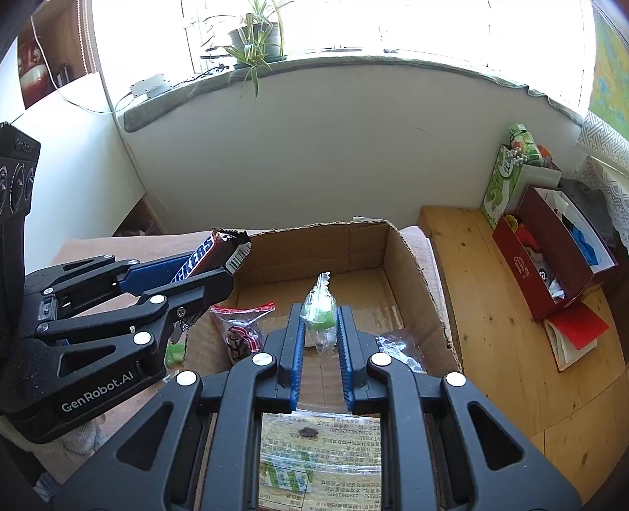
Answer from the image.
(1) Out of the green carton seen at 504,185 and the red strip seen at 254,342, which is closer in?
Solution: The red strip is closest.
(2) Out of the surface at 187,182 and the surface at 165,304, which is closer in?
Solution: The surface at 165,304 is closest.
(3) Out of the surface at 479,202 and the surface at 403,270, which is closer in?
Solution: The surface at 403,270 is closest.
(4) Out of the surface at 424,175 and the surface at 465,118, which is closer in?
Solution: The surface at 465,118 is closest.
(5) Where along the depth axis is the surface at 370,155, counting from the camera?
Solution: Roughly 0.603 meters from the viewpoint.
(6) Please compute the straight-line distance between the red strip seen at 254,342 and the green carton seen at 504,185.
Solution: 0.719 meters or so.
